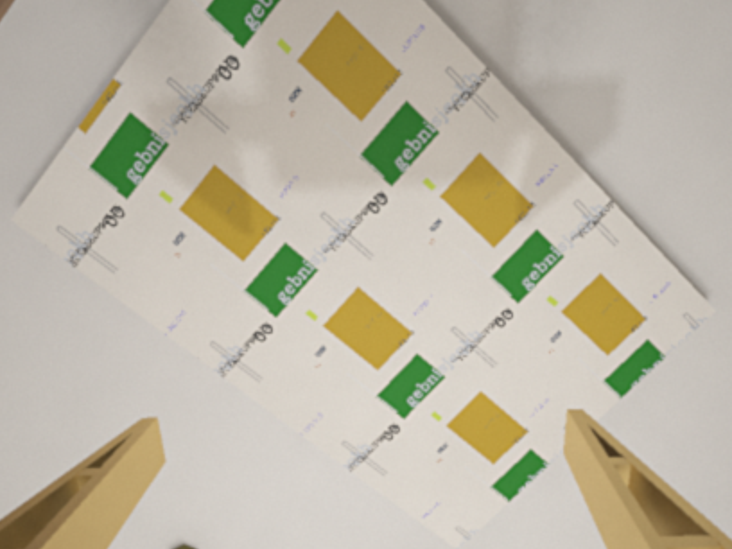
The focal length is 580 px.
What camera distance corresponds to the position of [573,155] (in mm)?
223

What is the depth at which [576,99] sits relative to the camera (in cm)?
21.9

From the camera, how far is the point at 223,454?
254mm

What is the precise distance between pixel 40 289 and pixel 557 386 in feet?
0.70

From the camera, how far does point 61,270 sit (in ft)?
0.78

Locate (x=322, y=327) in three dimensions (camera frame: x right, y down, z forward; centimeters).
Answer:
(-1.7, 2.1, 23.0)

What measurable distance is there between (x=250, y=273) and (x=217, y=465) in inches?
3.66

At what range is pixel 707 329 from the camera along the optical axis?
23.8 centimetres

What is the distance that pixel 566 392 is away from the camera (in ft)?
0.77

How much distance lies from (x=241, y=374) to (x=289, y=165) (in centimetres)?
8.5

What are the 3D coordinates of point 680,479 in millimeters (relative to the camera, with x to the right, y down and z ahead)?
(150, 97, 255)

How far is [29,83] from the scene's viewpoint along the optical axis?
22.1 cm

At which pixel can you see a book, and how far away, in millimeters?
(359, 223), 221 millimeters

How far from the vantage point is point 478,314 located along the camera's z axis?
22.8 cm

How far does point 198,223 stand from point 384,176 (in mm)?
71
